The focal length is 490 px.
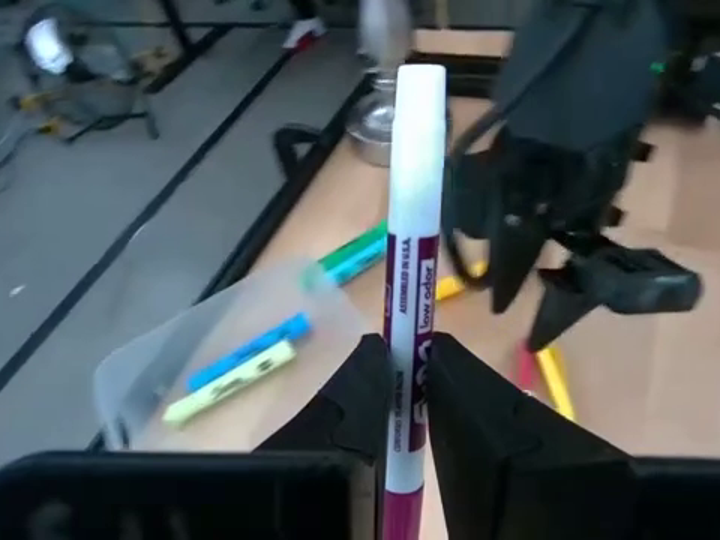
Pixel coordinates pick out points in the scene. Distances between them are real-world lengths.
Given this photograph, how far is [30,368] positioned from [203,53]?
217.4 centimetres

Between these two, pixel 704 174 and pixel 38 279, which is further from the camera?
pixel 38 279

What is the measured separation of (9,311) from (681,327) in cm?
214.8

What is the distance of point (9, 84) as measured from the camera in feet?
10.244

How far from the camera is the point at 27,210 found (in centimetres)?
222.7

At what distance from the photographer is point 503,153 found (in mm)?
269

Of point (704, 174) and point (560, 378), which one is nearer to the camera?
point (560, 378)

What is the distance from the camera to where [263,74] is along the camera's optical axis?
8.801ft

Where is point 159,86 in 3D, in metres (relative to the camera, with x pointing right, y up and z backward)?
(-1.167, 1.068, -2.792)

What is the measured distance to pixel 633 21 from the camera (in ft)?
0.639

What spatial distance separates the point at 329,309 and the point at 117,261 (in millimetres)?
1717

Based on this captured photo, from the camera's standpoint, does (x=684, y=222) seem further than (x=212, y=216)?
No

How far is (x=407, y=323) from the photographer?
0.318 ft

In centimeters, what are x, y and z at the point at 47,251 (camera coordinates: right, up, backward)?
(-132.7, 7.9, -201.4)

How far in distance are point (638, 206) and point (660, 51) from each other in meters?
0.335

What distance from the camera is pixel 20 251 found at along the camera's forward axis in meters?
2.041

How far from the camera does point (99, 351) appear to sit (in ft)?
5.338
